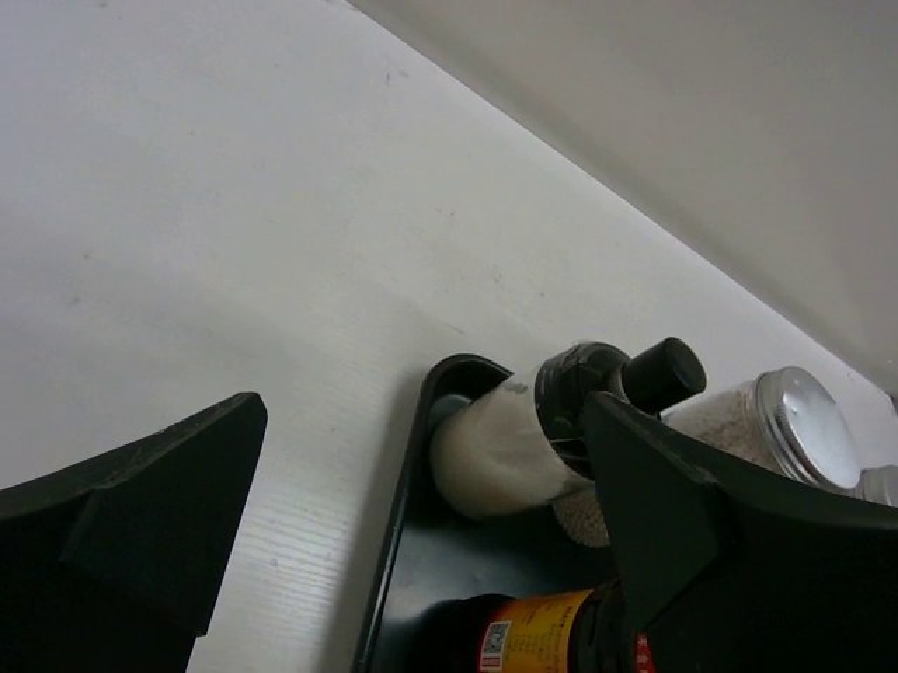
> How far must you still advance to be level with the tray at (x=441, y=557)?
1.1 cm
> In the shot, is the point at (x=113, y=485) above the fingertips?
no
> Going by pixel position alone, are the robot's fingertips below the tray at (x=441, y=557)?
no
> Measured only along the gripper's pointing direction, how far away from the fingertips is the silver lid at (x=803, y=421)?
4.0 cm
